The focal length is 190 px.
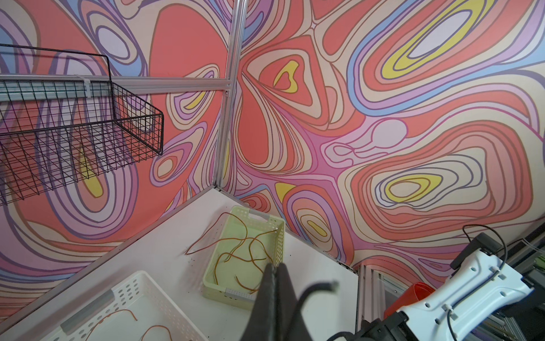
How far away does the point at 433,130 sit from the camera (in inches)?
20.79

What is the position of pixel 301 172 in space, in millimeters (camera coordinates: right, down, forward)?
(105, 17, 748)

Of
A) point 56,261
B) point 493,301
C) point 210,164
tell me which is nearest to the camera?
point 493,301

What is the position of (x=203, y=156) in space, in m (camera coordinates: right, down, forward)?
(-0.301, -0.043, 0.815)

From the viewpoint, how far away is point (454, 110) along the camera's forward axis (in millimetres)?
495

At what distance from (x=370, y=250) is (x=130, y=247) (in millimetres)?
838

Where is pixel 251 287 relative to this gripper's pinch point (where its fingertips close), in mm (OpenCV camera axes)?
(-69, 294, 489)

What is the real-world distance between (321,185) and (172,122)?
559mm

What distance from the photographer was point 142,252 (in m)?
0.587

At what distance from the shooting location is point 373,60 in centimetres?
53.1

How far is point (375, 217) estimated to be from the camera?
683 mm

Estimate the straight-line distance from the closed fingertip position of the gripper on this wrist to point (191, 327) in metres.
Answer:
0.454

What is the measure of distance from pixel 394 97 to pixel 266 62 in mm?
418

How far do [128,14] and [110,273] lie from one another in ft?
1.983

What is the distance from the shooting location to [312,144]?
0.689 meters

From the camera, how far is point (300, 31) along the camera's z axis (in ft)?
1.924

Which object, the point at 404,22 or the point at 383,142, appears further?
the point at 383,142

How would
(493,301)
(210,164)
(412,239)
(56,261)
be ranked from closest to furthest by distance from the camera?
(493,301) → (56,261) → (412,239) → (210,164)

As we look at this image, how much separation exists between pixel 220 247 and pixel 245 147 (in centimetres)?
38.5

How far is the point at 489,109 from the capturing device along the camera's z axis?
46.8cm

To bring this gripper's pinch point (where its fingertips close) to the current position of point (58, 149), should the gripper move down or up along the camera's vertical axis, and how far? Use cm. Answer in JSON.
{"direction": "up", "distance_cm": 8.5}

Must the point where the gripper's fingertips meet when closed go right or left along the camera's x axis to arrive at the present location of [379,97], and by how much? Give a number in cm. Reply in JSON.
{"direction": "right", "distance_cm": 30.8}

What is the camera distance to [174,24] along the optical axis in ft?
1.630

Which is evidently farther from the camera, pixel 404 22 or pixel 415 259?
pixel 415 259

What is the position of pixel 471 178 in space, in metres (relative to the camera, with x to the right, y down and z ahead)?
(0.551, 0.031, 0.532)

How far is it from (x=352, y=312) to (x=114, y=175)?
31.72 inches
